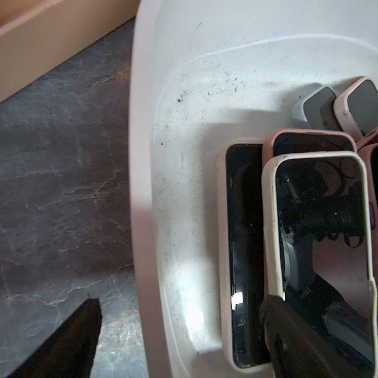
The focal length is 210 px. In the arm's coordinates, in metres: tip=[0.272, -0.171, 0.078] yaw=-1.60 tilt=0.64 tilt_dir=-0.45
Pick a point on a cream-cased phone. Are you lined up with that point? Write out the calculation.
Cream-cased phone: at (318, 245)
Going straight down, the gripper lands at: (157, 269)
Gap right in the picture ≈ 0.093 m
Gap up in the picture ≈ 0.019 m
Picture right, in the arm's axes = (cos(yaw), sin(yaw)) = (cos(-1.60), sin(-1.60)) = (-0.029, -1.000)
Picture up, in the arm's axes = (-sin(yaw), cos(yaw)) = (1.000, -0.029)
Move = gap right × picture right + gap up × picture up = 0.093 × (-0.029, -1.000) + 0.019 × (1.000, -0.029) = (0.016, -0.094) m
Target = tip + move = (0.272, -0.171) + (0.016, -0.094) = (0.288, -0.265) m
Length of the move = √(0.016² + (-0.094)²) = 0.095 m
Lined up (within 0.02 m)? 0.095 ≥ 0.02, so no
